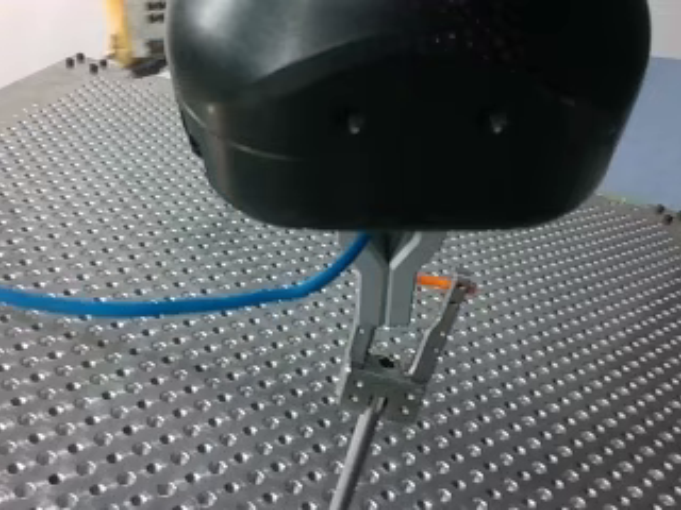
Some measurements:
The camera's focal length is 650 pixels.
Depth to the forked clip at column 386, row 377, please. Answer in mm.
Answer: 230 mm.
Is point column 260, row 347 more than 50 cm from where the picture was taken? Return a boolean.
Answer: False
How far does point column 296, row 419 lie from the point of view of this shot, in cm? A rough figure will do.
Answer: 37 cm.
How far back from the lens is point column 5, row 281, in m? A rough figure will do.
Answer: 0.42 m.
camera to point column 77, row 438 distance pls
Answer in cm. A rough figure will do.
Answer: 33 cm.
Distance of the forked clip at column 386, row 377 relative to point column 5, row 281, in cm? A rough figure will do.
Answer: 30 cm.
